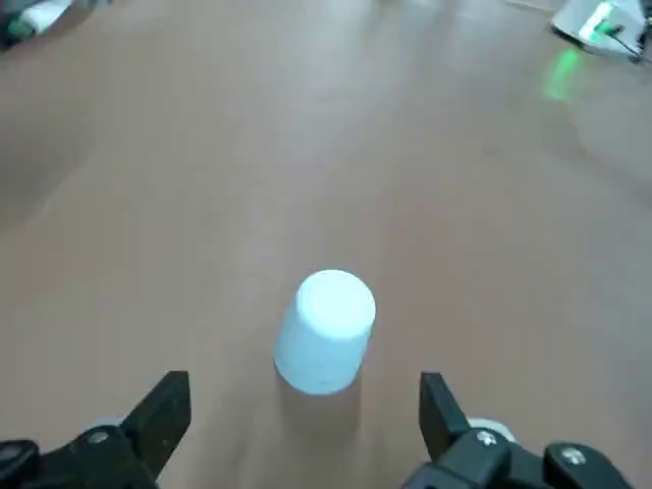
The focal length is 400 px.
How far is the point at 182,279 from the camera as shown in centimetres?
35.8

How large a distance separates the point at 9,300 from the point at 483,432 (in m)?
0.368

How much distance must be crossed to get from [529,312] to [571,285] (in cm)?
7.9

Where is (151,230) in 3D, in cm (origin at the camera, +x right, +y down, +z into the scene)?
(-17.3, -1.9, 38.6)

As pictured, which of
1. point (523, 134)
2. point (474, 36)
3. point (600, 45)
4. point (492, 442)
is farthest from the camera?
point (600, 45)

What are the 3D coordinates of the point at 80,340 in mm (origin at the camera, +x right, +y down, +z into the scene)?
(-194, 71, 307)

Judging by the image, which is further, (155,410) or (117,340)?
(117,340)

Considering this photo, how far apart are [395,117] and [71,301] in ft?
1.601

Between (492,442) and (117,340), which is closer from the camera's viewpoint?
(492,442)

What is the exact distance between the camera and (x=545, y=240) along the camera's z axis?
0.488 m

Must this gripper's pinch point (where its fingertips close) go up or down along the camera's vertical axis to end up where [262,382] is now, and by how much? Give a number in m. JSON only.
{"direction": "down", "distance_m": 0.055}

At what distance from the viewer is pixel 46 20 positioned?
0.578 m

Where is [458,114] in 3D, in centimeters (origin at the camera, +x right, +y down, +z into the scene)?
(21.6, -22.3, 64.8)

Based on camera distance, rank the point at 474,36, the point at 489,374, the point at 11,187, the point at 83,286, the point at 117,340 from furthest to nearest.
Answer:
the point at 474,36
the point at 11,187
the point at 489,374
the point at 83,286
the point at 117,340

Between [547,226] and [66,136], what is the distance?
593mm

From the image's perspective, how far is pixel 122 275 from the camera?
1.148 feet

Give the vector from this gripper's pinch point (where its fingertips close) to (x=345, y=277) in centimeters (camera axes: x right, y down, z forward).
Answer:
(2.2, -3.0, 13.6)

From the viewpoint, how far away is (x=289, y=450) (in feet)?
0.943

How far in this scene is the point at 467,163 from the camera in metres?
0.563

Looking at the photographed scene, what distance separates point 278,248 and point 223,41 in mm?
447

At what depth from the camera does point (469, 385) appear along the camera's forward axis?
0.347m

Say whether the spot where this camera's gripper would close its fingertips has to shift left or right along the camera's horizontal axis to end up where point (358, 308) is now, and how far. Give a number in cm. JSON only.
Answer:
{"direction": "right", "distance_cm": 2.9}

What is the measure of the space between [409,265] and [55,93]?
482 millimetres

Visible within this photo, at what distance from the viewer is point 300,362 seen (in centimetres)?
29.7

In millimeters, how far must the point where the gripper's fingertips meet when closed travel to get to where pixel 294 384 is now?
171

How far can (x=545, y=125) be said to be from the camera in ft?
2.239

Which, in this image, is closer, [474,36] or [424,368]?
[424,368]
